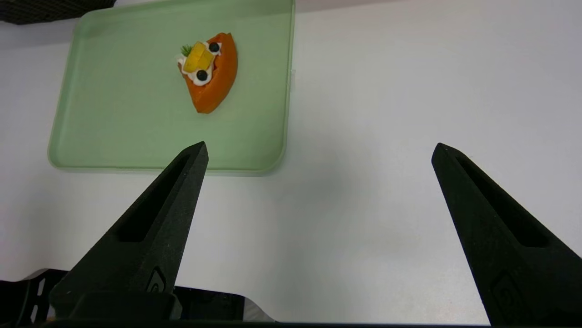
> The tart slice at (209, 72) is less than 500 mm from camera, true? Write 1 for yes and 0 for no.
1
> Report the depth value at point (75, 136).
The picture puts point (75, 136) at a depth of 455 mm.
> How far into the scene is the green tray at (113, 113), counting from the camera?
Seen from the camera, the green tray at (113, 113) lies at a depth of 445 mm.
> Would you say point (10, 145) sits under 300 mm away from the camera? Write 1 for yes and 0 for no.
0
